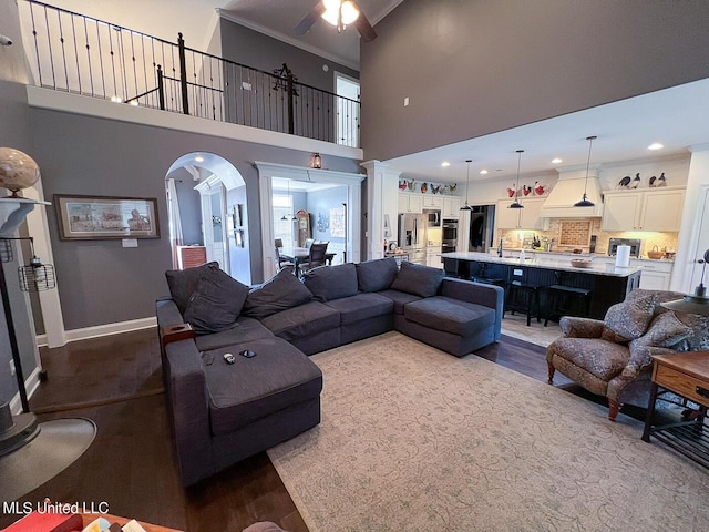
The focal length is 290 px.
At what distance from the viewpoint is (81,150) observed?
343 cm

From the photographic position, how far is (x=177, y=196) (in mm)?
7793

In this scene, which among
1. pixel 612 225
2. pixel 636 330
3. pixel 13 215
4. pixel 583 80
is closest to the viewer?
pixel 13 215

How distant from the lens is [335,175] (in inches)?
222

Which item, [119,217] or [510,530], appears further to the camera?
[119,217]

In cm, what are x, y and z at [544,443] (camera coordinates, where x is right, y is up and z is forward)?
(127, -119, 191)

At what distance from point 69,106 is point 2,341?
2.76 m

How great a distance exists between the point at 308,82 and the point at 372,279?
199 inches

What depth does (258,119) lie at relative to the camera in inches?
229

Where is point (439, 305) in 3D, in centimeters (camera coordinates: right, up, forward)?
(104, -48, 353)

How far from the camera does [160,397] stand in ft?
7.95

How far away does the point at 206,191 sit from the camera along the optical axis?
7.39 m

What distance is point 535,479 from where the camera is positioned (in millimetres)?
1642

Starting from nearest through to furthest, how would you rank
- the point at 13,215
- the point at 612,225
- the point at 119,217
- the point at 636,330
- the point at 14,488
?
the point at 14,488, the point at 13,215, the point at 636,330, the point at 119,217, the point at 612,225

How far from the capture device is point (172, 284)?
9.31 ft

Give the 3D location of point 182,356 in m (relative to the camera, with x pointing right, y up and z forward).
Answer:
(-1.02, -0.53, 1.69)

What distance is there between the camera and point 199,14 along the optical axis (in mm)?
5309

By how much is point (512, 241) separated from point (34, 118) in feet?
29.9

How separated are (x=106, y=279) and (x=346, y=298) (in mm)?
3130

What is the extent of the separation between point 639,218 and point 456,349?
17.3 feet

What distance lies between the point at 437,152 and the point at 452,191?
4095mm

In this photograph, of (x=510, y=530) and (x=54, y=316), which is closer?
(x=510, y=530)
